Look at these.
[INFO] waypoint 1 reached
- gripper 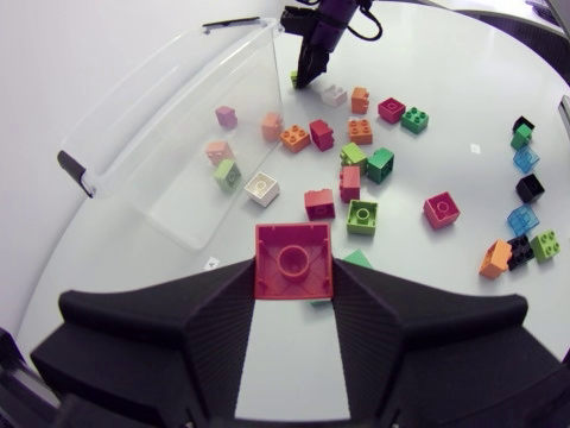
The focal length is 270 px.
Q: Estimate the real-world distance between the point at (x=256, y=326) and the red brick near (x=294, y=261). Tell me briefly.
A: Roughly 19.0 cm in a straight line.
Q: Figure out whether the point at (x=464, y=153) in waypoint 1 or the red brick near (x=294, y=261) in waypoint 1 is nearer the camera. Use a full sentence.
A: The red brick near (x=294, y=261) in waypoint 1 is nearer the lens.
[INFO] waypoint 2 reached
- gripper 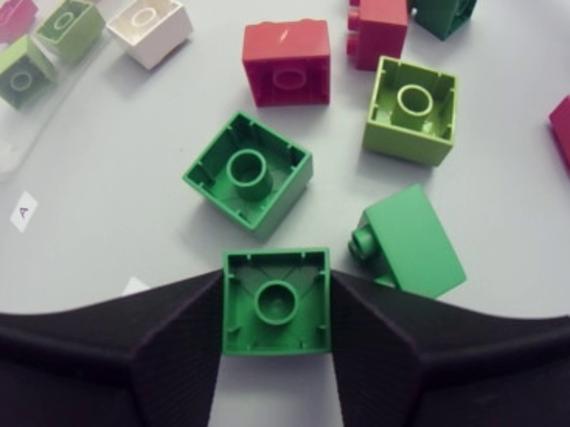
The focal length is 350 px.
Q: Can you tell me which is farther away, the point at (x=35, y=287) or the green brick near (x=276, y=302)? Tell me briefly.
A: It would be the point at (x=35, y=287).
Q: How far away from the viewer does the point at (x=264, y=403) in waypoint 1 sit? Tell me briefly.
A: Around 22.1 cm.
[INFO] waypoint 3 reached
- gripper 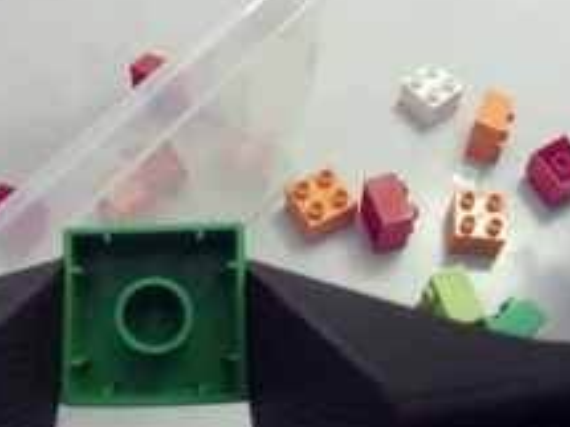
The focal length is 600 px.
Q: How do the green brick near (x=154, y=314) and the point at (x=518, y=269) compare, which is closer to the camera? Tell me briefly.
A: That would be the green brick near (x=154, y=314).
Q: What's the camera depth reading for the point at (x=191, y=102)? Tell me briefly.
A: Somewhere near 18.8 cm.
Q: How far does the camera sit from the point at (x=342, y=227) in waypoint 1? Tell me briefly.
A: Depth: 30.3 cm.
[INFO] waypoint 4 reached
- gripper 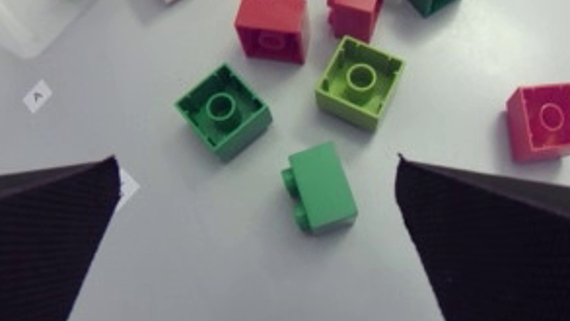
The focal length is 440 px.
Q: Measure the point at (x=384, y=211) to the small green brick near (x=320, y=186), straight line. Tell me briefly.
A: That's roughly 4.3 cm.
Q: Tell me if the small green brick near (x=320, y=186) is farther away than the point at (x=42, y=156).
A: nope
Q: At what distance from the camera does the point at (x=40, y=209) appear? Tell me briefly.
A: The camera is 6.8 cm from the point at (x=40, y=209).
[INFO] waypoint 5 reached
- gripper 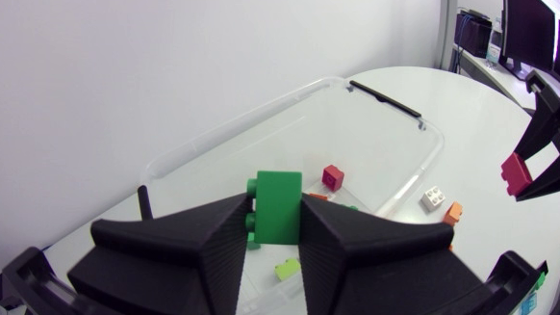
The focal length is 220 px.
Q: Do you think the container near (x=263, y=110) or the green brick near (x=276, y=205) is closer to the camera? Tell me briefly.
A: Going with the green brick.
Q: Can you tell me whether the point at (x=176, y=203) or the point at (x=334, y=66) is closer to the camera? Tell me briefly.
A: The point at (x=176, y=203), it seems.
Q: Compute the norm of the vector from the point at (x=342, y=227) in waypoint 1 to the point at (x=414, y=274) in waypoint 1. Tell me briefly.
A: approx 9.8 cm
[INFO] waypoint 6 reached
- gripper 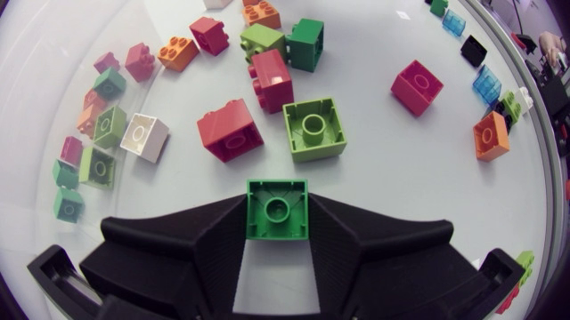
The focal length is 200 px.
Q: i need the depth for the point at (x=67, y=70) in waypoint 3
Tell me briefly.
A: The point at (x=67, y=70) in waypoint 3 sits about 35.4 cm away.
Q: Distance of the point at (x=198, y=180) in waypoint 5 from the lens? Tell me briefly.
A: It's 24.8 cm away.
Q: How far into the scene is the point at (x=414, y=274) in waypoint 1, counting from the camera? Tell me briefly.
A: Approximately 25.4 cm.
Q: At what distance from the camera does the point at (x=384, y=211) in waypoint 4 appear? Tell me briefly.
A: The depth is 19.7 cm.
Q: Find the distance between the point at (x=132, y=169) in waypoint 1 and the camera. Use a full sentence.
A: The camera is 18.1 cm from the point at (x=132, y=169) in waypoint 1.
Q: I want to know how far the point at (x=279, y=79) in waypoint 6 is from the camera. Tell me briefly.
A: The depth is 11.7 cm.
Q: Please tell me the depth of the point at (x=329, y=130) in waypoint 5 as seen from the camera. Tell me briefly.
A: About 33.2 cm from the camera.
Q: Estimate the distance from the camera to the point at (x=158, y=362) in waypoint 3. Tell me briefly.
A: It's 10.0 cm away.
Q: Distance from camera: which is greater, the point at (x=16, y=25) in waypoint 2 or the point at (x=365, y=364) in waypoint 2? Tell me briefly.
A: Probably the point at (x=16, y=25) in waypoint 2.
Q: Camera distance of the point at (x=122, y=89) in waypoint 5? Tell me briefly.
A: Somewhere near 31.0 cm.
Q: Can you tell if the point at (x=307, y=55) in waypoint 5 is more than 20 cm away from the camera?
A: yep
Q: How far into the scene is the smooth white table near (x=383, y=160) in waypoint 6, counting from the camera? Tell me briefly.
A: The depth is 12.1 cm.
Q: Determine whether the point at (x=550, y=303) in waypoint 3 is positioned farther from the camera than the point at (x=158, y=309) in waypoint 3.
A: yep
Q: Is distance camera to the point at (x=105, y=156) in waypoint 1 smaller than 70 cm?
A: yep
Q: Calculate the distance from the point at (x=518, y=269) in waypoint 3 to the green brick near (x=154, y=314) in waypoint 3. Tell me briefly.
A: Just about 28.4 cm.
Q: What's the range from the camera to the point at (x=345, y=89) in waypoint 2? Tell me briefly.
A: It's 14.3 cm away.
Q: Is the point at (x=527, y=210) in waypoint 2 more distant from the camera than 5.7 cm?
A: yep
